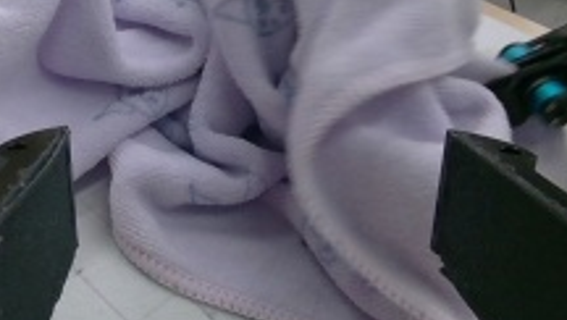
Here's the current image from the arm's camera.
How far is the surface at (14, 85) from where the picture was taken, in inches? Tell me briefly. The surface at (14, 85) is at a depth of 6.5 inches.
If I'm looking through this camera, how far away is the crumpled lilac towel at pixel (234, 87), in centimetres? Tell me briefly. In camera coordinates, the crumpled lilac towel at pixel (234, 87) has a depth of 19.3 centimetres.
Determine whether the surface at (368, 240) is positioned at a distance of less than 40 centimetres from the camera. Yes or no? Yes
